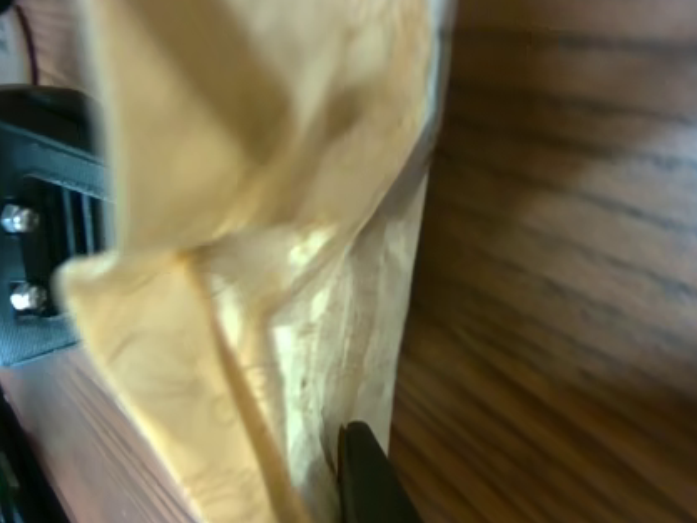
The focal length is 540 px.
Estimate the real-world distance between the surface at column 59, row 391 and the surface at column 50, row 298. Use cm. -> 27.4 cm
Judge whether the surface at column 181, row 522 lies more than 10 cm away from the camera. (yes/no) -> yes
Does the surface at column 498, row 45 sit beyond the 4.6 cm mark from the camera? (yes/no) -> yes
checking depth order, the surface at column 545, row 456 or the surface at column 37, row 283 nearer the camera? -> The closer one is the surface at column 545, row 456.
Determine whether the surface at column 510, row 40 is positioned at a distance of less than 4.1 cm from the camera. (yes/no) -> no
